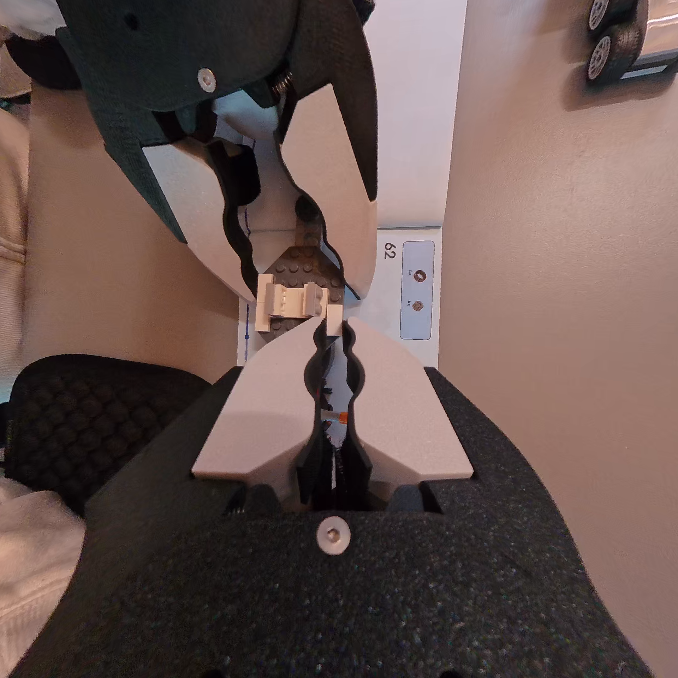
Point (317, 165) is at a depth of 11.0 cm.
Point (193, 182) is at a depth of 11.8 cm.
Point (194, 339) is at a depth of 19.7 cm.
Point (15, 614) is at a depth of 12.9 cm.
